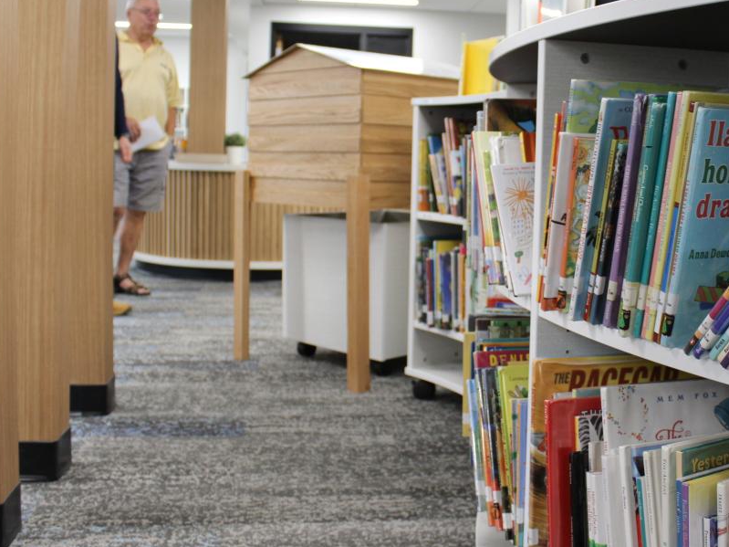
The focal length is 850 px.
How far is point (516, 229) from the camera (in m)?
1.344
